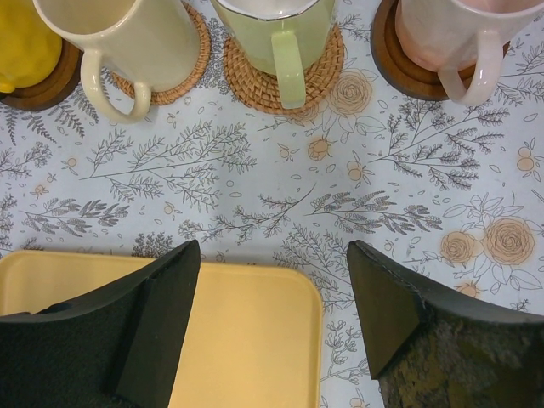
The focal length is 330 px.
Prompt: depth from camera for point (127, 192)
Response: around 0.308 m

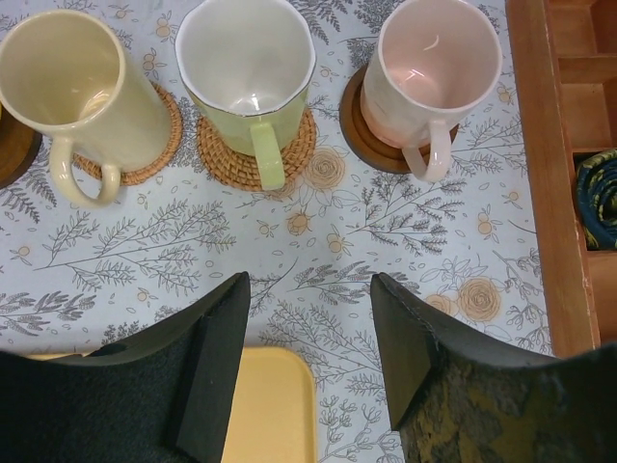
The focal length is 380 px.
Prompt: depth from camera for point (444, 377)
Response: around 0.069 m

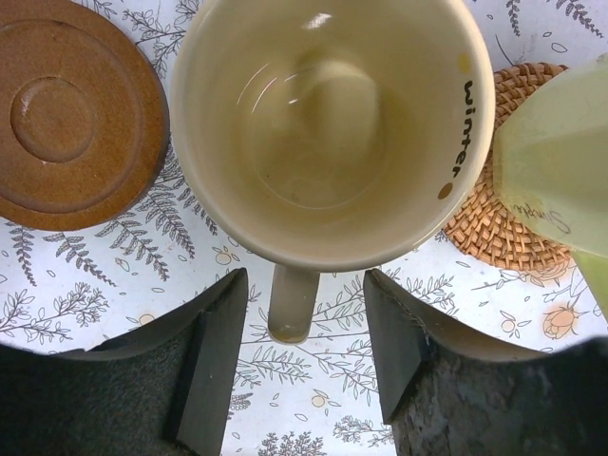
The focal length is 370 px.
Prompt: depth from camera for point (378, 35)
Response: around 0.118 m

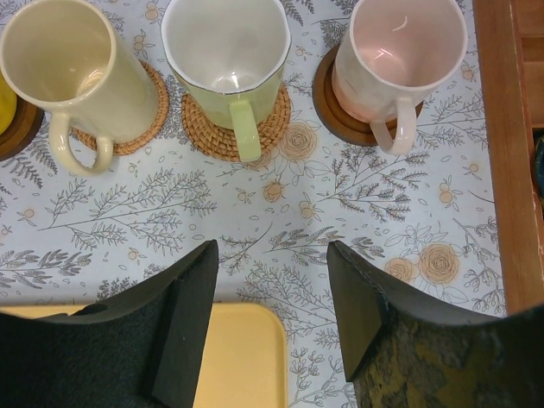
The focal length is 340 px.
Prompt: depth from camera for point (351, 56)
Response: around 0.249 m

